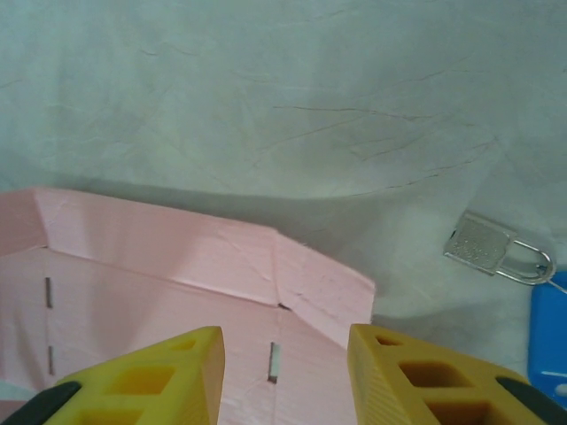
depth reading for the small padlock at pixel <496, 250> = 12.4 centimeters
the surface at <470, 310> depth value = 12.9 centimeters
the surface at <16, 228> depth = 20.1 centimeters
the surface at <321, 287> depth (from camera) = 13.2 centimeters
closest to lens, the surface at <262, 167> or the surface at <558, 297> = the surface at <558, 297>
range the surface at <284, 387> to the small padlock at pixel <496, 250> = 10.8 centimeters
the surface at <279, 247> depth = 14.2 centimeters
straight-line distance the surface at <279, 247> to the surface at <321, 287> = 2.4 centimeters
